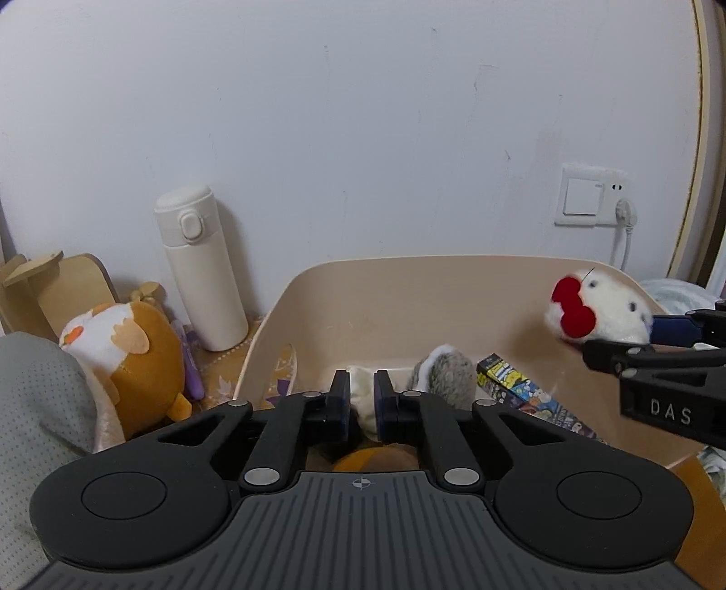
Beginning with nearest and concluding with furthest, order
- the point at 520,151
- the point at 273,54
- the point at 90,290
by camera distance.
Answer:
the point at 273,54
the point at 90,290
the point at 520,151

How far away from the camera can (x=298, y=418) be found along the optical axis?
3.42 inches

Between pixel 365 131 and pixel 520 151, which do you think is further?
pixel 520 151

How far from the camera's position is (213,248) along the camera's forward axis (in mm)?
308

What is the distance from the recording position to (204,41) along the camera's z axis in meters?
0.24

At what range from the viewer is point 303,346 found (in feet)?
0.88

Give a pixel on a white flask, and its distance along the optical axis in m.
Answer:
[200, 267], 0.306 m

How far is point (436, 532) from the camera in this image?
4.6 centimetres

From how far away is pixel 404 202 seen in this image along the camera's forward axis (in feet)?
1.22

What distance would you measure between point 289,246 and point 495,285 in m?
0.23

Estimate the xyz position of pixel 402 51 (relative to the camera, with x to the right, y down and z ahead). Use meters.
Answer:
(0.040, -0.252, 0.277)

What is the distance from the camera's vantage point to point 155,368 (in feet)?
0.80

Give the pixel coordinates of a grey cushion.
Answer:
(41, 399)

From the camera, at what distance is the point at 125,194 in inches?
12.08

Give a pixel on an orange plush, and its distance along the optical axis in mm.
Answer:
(132,349), 231 mm

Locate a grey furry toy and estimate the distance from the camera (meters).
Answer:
(447, 376), 0.245 meters

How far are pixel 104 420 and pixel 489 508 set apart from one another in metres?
0.23

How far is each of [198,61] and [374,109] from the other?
0.19 m

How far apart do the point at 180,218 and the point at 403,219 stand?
241 mm

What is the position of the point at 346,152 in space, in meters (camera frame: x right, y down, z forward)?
(-0.017, -0.152, 0.332)

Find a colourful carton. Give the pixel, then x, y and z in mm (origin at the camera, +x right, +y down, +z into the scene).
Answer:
(522, 395), at (134, 81, 255)

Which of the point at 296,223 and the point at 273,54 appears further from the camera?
the point at 296,223

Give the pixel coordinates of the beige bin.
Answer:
(409, 272)
